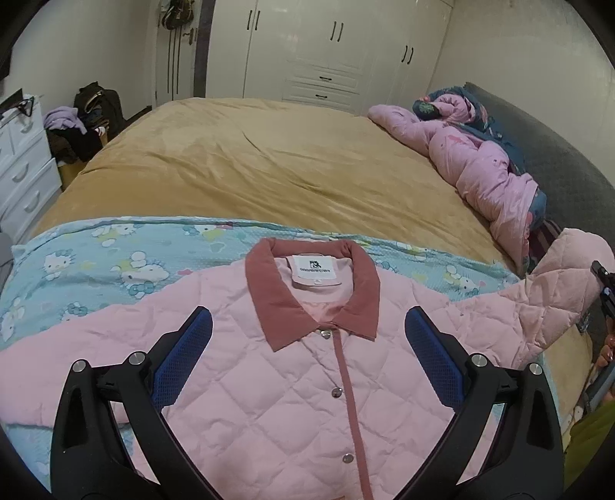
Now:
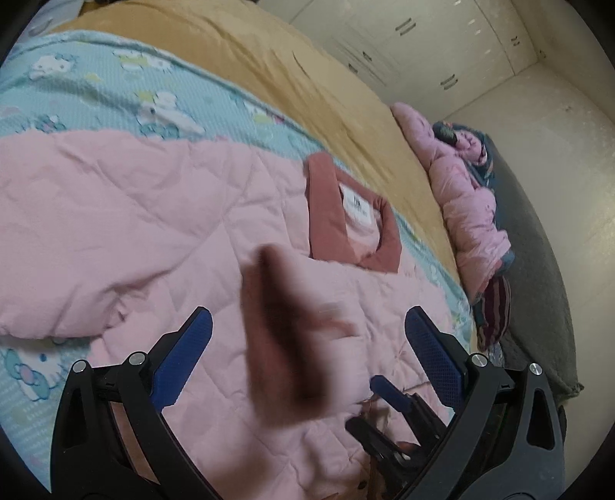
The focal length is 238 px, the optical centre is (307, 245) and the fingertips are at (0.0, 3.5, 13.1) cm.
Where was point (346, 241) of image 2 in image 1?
[302, 312]
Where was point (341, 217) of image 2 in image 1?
[288, 294]
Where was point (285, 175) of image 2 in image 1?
[223, 286]
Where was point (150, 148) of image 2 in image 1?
[131, 312]
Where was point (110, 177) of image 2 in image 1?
[117, 338]
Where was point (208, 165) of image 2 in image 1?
[167, 306]
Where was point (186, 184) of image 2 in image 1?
[158, 326]
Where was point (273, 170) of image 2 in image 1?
[214, 286]
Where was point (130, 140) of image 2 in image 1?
[120, 310]
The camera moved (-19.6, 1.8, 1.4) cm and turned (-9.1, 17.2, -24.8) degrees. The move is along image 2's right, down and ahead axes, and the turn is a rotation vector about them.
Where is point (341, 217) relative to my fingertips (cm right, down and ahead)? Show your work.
In image 1: (288, 294)
Lens distortion: small
With the camera's turn undone = (288, 294) rotated by (9.1, -17.2, 24.8) degrees = (203, 230)
Parallax in x = 203 − 341 = -138 px
Pixels from centre = 203 − 307 = -104 px
Depth = (focal length × move right − pixels from centre × move ahead) / parallax = (238 × (-19.6) − (-104) × 1.4) / (-138) = (-4664.8 − (-145.6)) / (-138) = -4519.2 / (-138) = 32.7 cm
Right of the camera ≈ 4.8 cm
Down from the camera ≈ -4.0 cm
From the fingertips = (right, down, depth) − fingertips = (4.8, -4.0, 32.7) − (0.0, 3.5, 13.1) = (4.8, -7.5, 19.6) cm
If I closed now, would that point be between the fingertips? no
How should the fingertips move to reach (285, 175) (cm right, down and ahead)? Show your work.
In image 1: (223, 286)
Lens distortion: small
With the camera's turn undone = (223, 286) rotated by (9.1, -17.2, 24.8) degrees = (129, 190)
Parallax in x = 129 − 285 = -156 px
Pixels from centre = 129 − 307 = -178 px
Depth = (focal length × move right − pixels from centre × move ahead) / parallax = (238 × (-19.6) − (-178) × 1.4) / (-156) = (-4664.8 − (-249.2)) / (-156) = -4415.6 / (-156) = 28.3 cm
Right of the camera ≈ -2.7 cm
Down from the camera ≈ -8.7 cm
From the fingertips = (right, down, depth) − fingertips = (-2.7, -8.7, 28.3) − (0.0, 3.5, 13.1) = (-2.7, -12.2, 15.2) cm
If I closed now, would that point be between the fingertips? no
